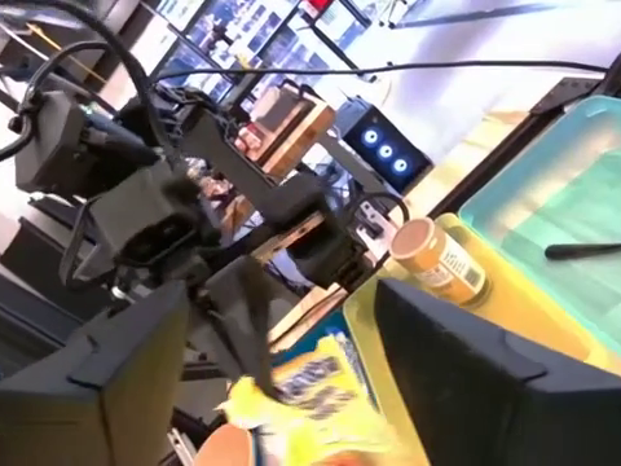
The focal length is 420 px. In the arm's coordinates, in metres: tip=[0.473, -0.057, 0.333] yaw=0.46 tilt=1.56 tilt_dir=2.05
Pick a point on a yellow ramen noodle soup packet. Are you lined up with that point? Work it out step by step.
Yellow ramen noodle soup packet: at (322, 427)
Where the gripper would land if lowered vertically: below the picture
Offset right in the picture ≈ -0.065 m
Offset up in the picture ≈ 0.054 m
Picture right, in the arm's axes = (cos(yaw), sin(yaw)) = (cos(0.46), sin(0.46)) = (0.896, 0.444)
Picture up, in the arm's axes = (-sin(yaw), cos(yaw)) = (-0.444, 0.896)
Move = offset right * picture right + offset up * picture up = -0.065 * (0.896, 0.444) + 0.054 * (-0.444, 0.896) = (-0.082, 0.020) m
Goal = tip + move = (0.473, -0.057) + (-0.082, 0.020) = (0.391, -0.037) m
Length of the move = sqrt((-0.082)^2 + 0.020^2) = 0.084 m
Lined up (within 0.02 m)? 0.084 >= 0.02, so no
